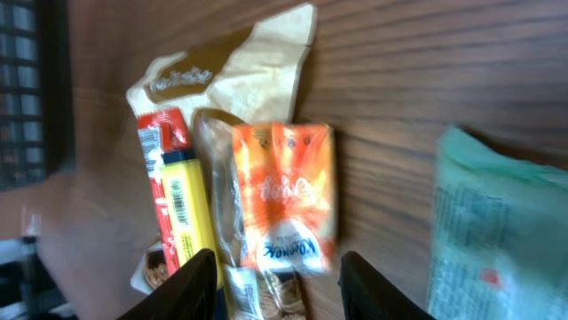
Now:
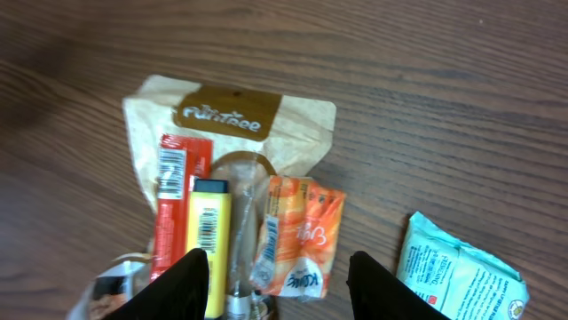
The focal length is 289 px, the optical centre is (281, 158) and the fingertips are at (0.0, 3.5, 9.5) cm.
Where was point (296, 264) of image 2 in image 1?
[273, 229]
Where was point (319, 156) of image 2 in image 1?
[290, 86]
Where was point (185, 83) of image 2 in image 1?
[174, 55]
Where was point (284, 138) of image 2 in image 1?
[231, 78]
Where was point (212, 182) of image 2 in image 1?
[173, 153]
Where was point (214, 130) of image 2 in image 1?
[173, 95]
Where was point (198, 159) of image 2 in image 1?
[173, 131]
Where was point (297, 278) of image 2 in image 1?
[279, 246]
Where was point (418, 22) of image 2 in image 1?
out of view
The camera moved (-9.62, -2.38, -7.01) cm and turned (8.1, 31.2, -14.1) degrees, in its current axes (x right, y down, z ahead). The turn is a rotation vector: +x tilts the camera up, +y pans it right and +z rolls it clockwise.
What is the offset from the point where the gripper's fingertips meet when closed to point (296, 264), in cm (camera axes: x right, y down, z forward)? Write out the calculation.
Match in image 1: (273, 229)
Lens distortion: small
With the camera's turn undone = (273, 229) rotated by (-8.1, -31.2, 14.1) degrees = (61, 267)
Parallax in x = 61 - 296 = -235 px
Pixels from centre = 61 - 281 = -220 px
Depth = (focal length · move right - pixels from centre · move ahead) / parallax = (289 · (-9.62) - (-220) · (-7.01)) / (-235) = (-2780.18 - 1542.2) / (-235) = -4322.38 / (-235) = 18.4 cm
Right of the camera = (x - centre x) · depth / focal length = (296 - 281) · 18.4 / 289 = 1.0 cm
Down from the camera = (y - centre y) · depth / focal length = (264 - 158) · 18.4 / 289 = 6.7 cm
From the fingertips = (right, down, depth) - fingertips = (1.0, 6.7, 18.4) - (0.0, 3.5, 9.5) = (1.0, 3.2, 8.9) cm
Would closing now pinch that exact spot? no
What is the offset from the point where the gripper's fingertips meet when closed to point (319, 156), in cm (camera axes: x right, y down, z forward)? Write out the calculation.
Match in image 1: (290, 86)
Lens distortion: small
With the camera's turn undone = (290, 86) rotated by (-8.1, -31.2, 14.1) degrees = (137, 106)
Parallax in x = 137 - 319 = -182 px
Pixels from centre = 137 - 281 = -144 px
Depth = (focal length · move right - pixels from centre · move ahead) / parallax = (289 · (-9.62) - (-144) · (-7.01)) / (-182) = (-2780.18 - 1009.44) / (-182) = -3789.62 / (-182) = 20.8 cm
Right of the camera = (x - centre x) · depth / focal length = (319 - 281) · 20.8 / 289 = 2.7 cm
Down from the camera = (y - centre y) · depth / focal length = (156 - 158) · 20.8 / 289 = -0.1 cm
From the fingertips = (right, down, depth) - fingertips = (2.7, -0.1, 20.8) - (0.0, 3.5, 9.5) = (2.7, -3.6, 11.3) cm
Would closing now pinch that exact spot? no
